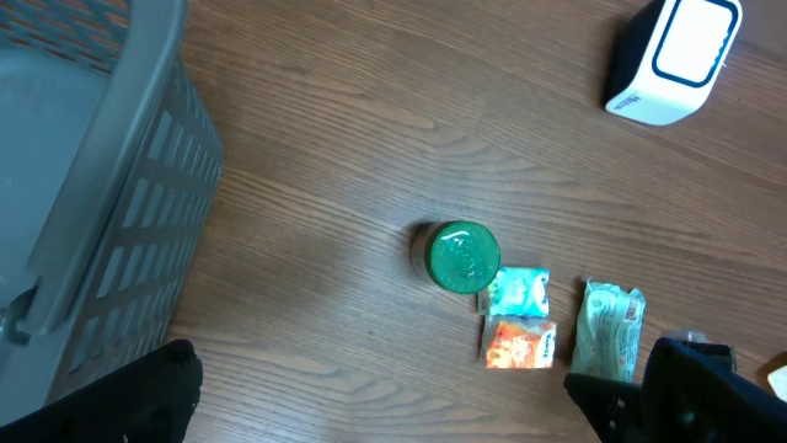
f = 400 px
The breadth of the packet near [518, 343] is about 5 cm.
